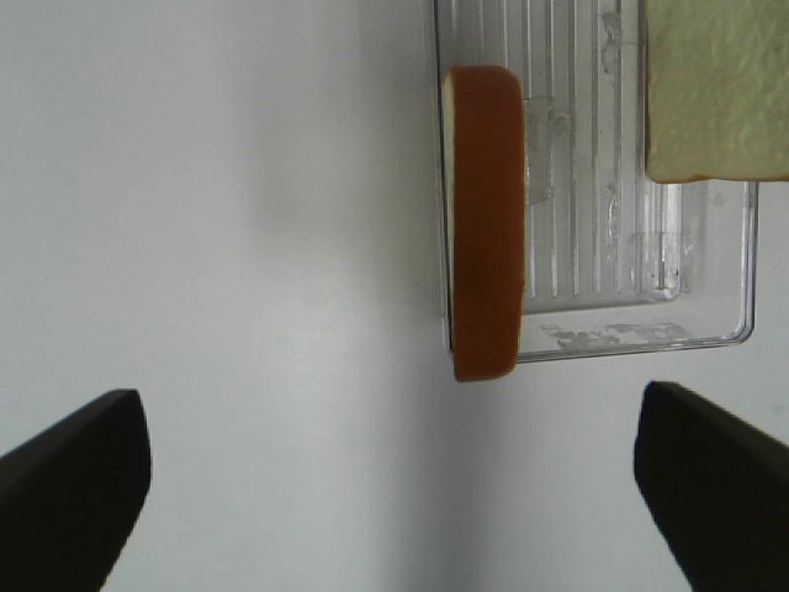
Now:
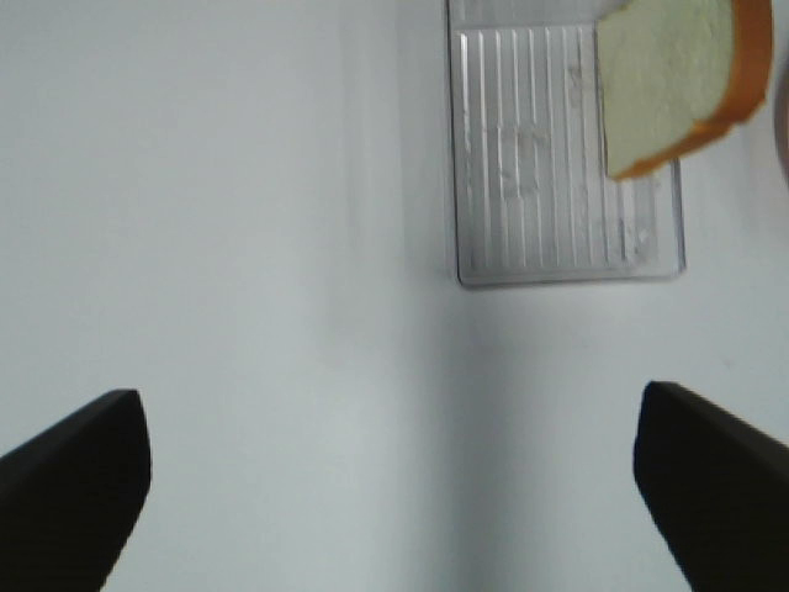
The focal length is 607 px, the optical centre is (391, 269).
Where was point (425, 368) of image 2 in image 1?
[406, 427]
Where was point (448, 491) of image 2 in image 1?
[435, 564]
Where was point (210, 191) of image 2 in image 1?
[99, 210]
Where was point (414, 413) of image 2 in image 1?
[393, 480]
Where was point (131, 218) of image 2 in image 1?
out of view
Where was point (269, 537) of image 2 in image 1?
out of view
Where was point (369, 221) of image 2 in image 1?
[325, 244]
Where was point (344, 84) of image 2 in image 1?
[278, 45]
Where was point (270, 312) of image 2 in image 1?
[201, 368]
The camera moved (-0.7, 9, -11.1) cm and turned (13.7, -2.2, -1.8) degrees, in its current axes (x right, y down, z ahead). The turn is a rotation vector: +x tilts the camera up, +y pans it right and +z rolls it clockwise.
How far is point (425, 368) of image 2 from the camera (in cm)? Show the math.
In image 1: (406, 427)
Lens distortion: small
With the camera's turn undone = (406, 427) rotated by (-13.7, 2.2, 1.8) degrees = (424, 597)
Parallax in y = 597 − 368 = 229 px
Pixels from centre = 597 − 269 = 328 px
Depth = (focal length × move down − pixels from centre × move ahead) / parallax = (607 × 9 − 328 × (-11.1)) / 229 = (5463 − (-3640.8)) / 229 = 9103.8 / 229 = 39.8 cm
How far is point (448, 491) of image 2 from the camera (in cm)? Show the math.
In image 1: (435, 564)
Lens distortion: small
With the camera's turn undone = (435, 564) rotated by (-13.7, 2.2, 1.8) degrees = (455, 775)
Parallax in y = 775 − 491 = 284 px
Pixels from centre = 775 − 269 = 506 px
Depth = (focal length × move down − pixels from centre × move ahead) / parallax = (607 × 9 − 506 × (-11.1)) / 284 = (5463 − (-5616.6)) / 284 = 11079.6 / 284 = 39.0 cm
